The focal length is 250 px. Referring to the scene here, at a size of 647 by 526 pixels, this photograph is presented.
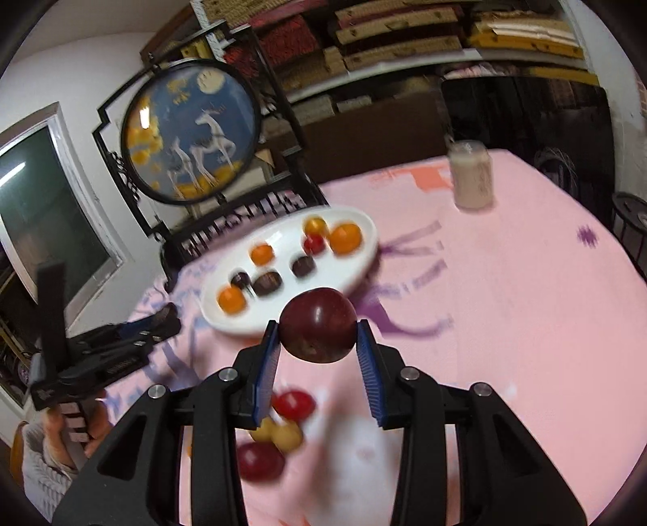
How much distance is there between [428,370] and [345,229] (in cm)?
19.9

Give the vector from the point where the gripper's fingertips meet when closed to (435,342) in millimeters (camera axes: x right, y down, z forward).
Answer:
(96, 29, 57)

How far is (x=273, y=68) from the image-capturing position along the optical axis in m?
0.834

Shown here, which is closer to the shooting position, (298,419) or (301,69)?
(298,419)

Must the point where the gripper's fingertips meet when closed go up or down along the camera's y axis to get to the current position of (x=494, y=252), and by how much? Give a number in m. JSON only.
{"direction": "up", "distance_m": 0.050}

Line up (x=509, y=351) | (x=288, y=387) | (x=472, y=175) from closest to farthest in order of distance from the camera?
(x=509, y=351)
(x=288, y=387)
(x=472, y=175)

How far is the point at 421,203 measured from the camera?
1.218 feet

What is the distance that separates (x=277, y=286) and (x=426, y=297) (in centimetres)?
17.9

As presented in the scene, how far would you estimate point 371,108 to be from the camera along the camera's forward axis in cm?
91.1

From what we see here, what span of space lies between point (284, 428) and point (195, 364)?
171 mm

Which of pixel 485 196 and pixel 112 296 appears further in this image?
pixel 112 296

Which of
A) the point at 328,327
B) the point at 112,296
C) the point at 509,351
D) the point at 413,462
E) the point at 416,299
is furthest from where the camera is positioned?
the point at 112,296

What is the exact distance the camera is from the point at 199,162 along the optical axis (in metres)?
0.422

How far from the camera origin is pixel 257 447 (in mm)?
137

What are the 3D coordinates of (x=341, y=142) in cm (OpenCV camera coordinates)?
(9.8, -55.6, 103.7)

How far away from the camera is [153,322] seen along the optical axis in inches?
8.18

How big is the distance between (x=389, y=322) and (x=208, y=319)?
7.94 inches

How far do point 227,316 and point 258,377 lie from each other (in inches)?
9.94

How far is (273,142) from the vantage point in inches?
44.30

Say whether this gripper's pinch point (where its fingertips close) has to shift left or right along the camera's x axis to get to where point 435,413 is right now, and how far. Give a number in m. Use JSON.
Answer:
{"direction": "right", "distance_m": 0.030}

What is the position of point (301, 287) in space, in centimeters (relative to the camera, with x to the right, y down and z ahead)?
(-2.3, 2.8, 30.7)

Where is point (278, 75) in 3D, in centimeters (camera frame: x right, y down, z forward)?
(-19.4, -86.7, 89.0)

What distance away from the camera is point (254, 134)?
0.420m

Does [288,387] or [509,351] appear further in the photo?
[288,387]

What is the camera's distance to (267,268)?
377mm

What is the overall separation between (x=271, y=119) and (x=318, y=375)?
1.235m

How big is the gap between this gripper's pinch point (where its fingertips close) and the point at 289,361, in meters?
0.119
